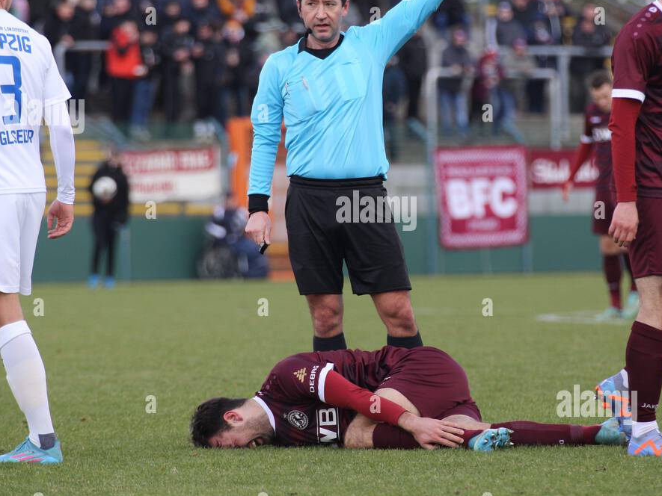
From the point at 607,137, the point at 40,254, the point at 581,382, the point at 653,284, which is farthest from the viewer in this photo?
the point at 40,254

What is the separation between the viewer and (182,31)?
22.2 meters

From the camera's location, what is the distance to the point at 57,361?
10259 mm

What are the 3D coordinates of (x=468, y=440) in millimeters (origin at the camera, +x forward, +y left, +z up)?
(5951, -652, -912)

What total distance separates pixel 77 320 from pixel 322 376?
8771mm

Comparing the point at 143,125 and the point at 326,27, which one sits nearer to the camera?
the point at 326,27

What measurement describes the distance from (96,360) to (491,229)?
1348cm

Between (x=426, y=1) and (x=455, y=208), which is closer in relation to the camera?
(x=426, y=1)

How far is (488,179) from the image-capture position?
22894mm

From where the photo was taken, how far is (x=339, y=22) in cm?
654

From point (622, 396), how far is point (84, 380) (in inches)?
165

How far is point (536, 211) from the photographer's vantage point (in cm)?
2331

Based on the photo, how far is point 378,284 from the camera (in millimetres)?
6359

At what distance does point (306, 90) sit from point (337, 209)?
2.08 feet

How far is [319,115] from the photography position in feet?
21.1

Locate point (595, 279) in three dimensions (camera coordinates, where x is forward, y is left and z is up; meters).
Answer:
(21.01, -4.43, -0.52)

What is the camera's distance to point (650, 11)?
5754 mm

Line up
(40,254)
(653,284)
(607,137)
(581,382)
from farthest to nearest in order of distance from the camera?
(40,254) → (607,137) → (581,382) → (653,284)

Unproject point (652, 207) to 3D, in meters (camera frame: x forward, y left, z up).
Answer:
(5.72, -1.47, 0.19)

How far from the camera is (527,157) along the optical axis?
23.1 m

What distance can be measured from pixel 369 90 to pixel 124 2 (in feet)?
53.3

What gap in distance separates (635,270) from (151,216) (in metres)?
16.9

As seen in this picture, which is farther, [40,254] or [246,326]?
[40,254]
